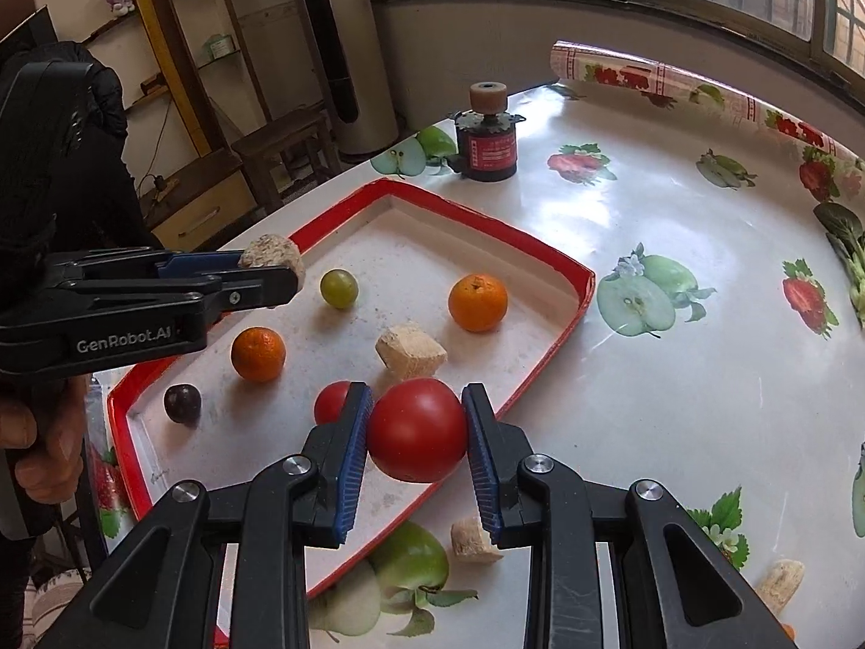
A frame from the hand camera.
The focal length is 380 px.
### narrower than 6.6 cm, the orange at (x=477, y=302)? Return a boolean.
true

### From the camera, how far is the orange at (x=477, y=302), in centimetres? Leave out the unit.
21

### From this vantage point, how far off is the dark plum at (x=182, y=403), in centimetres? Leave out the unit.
20

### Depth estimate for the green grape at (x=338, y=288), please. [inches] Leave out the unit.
10

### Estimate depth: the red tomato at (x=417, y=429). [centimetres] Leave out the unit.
9

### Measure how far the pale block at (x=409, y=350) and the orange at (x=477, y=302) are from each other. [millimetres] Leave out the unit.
48

